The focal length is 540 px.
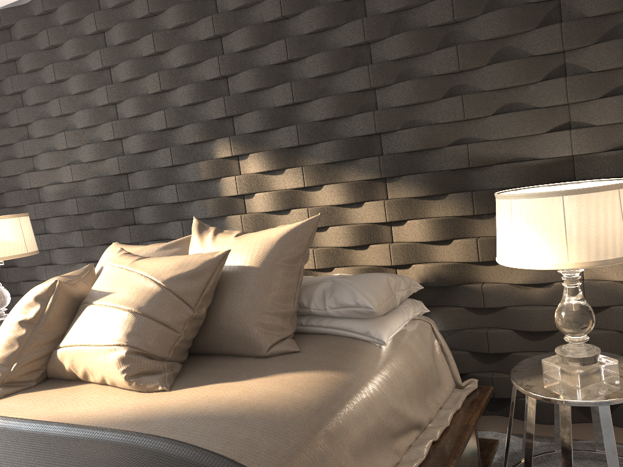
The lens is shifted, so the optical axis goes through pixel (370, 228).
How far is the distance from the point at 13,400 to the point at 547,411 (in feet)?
6.48

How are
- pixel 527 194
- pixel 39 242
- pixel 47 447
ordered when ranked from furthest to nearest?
pixel 39 242, pixel 527 194, pixel 47 447

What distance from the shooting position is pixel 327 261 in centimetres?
257

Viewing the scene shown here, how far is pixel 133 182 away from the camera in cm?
306

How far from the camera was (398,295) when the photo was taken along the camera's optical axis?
7.40 feet

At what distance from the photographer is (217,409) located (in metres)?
1.49

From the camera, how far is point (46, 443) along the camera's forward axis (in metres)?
1.35

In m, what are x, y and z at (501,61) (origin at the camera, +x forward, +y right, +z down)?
(2.14, 0.52, -0.67)

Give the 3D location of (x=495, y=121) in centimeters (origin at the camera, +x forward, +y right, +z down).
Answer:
(216, 51, -43)

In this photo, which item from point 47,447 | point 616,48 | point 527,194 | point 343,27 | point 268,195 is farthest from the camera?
point 268,195

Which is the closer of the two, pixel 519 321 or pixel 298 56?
pixel 519 321

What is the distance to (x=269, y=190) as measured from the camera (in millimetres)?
2682

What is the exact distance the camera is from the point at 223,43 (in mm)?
2687

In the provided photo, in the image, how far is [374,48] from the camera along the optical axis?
2360mm

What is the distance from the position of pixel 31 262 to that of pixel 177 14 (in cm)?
195

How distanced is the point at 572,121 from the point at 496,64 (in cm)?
37

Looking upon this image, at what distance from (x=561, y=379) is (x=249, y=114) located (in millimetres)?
1843

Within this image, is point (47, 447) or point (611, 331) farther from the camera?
point (611, 331)

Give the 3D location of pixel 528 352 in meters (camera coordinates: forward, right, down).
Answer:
(2.24, 0.66, 0.52)

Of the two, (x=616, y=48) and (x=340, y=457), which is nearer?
(x=340, y=457)

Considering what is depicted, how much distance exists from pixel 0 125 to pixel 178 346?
2.64 meters

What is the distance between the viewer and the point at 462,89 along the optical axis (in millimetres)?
2229

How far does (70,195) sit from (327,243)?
1.79m
